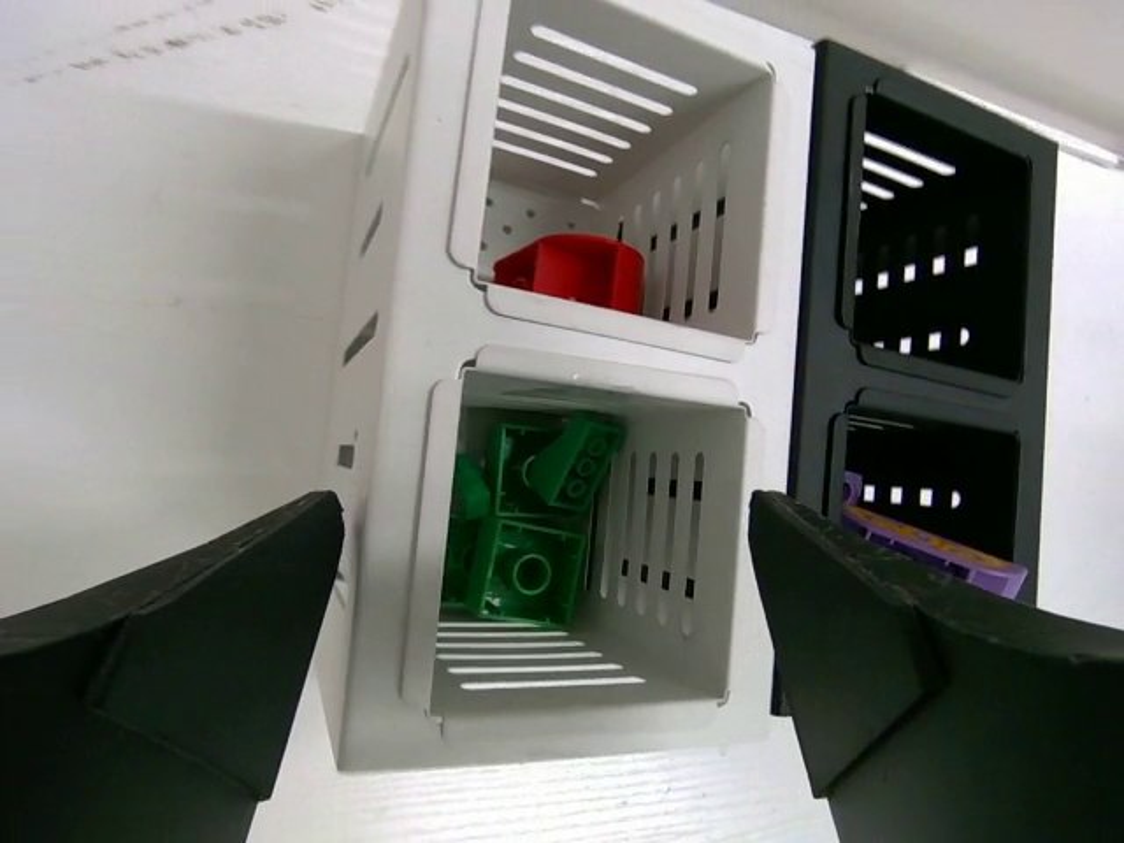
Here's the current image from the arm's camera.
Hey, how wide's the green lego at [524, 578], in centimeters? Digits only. 3.7
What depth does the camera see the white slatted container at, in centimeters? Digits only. 21.9
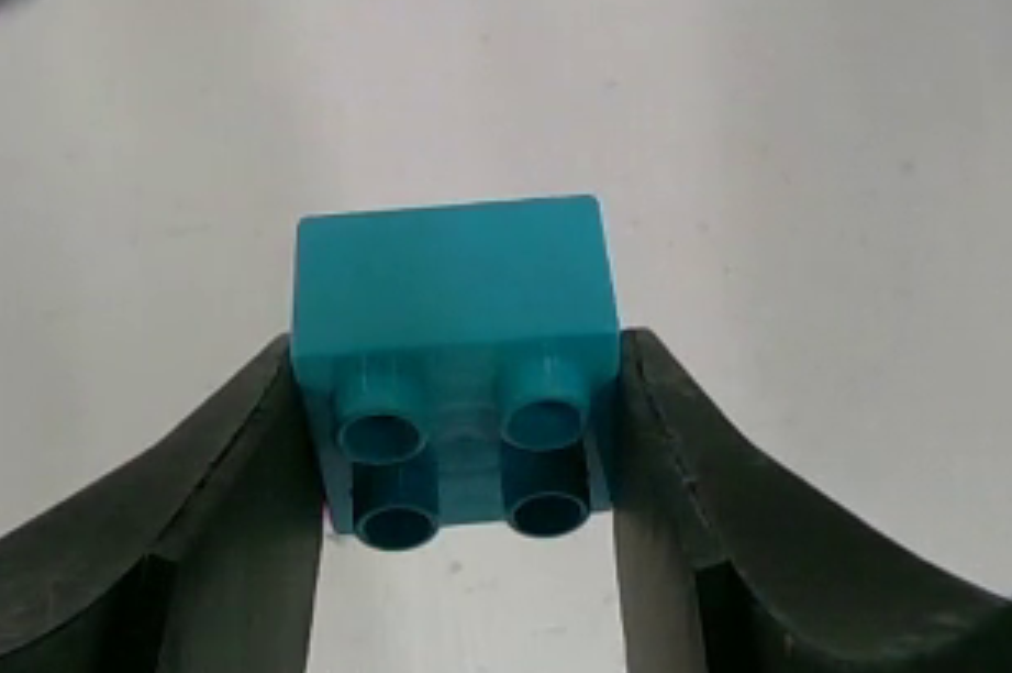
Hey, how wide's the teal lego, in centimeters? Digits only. 3.1
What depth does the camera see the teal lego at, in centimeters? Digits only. 12.7
